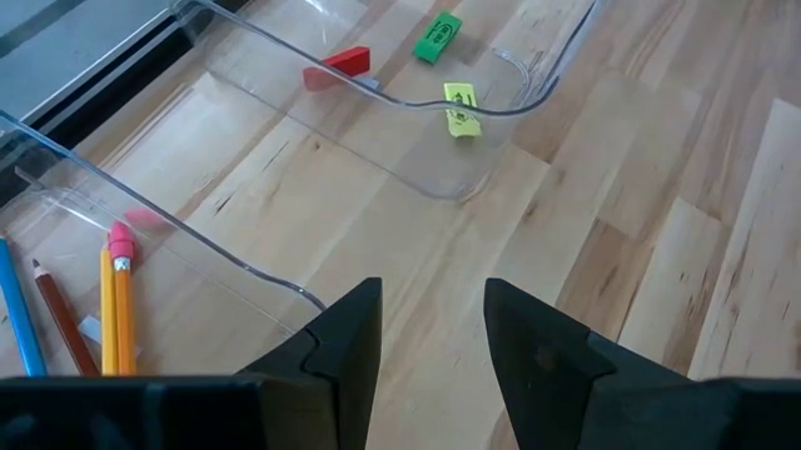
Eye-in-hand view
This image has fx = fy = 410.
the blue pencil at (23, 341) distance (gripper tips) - 9.5 inches
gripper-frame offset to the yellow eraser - 1.3 inches right, 1.0 inches up and 8.3 inches forward
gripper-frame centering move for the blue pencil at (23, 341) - 8.4 inches left and 2.9 inches down
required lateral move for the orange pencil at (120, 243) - left
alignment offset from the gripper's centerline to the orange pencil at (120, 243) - 6.9 inches left and 1.3 inches down
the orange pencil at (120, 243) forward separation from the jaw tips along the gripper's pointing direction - 4.8 inches
